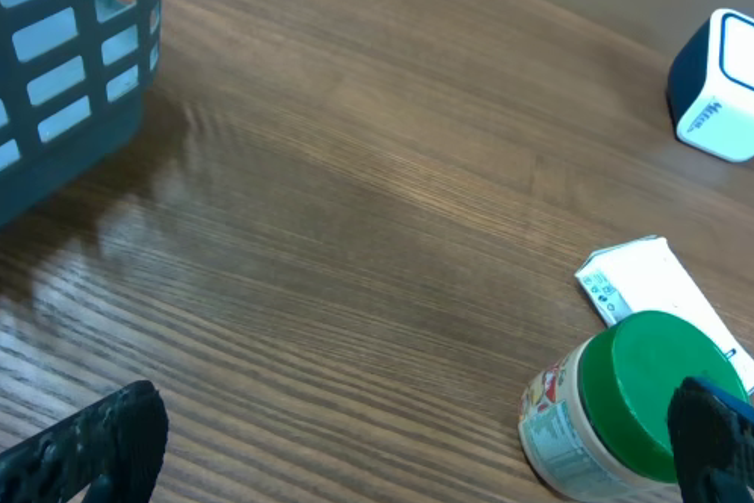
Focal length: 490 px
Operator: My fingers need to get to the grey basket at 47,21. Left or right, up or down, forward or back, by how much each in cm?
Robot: 13.3 centimeters left, then 6.3 centimeters up, then 11.9 centimeters forward
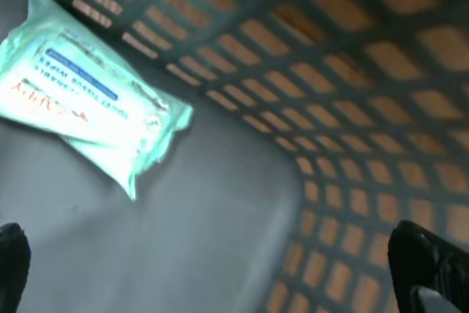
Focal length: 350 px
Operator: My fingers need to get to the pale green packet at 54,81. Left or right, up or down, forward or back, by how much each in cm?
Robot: 9.0 centimeters left, then 0.2 centimeters up, then 12.1 centimeters forward
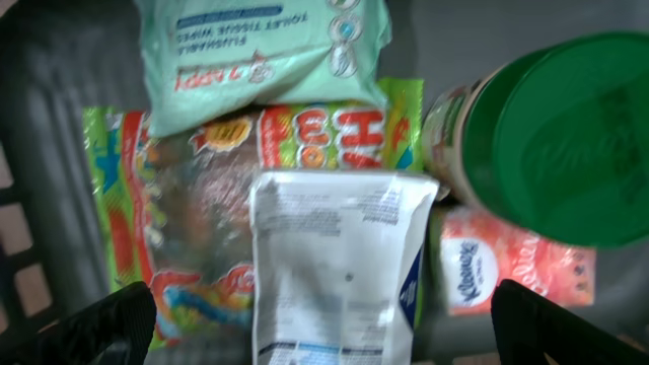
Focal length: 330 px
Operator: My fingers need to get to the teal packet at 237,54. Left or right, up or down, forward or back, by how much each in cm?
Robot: 3.7 centimeters left, then 6.0 centimeters up, then 8.2 centimeters forward
